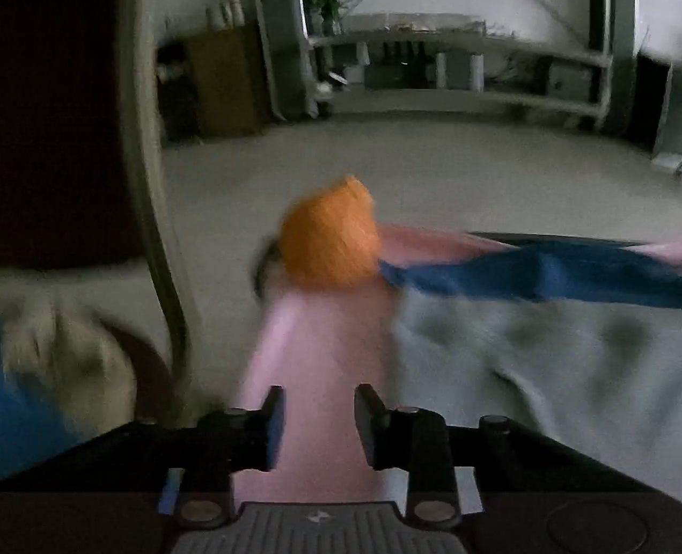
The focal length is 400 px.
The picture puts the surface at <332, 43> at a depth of 1769 mm.
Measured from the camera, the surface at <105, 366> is 227 mm away.
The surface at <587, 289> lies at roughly 341 mm from the camera.
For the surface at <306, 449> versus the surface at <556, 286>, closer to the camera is the surface at <306, 449>.
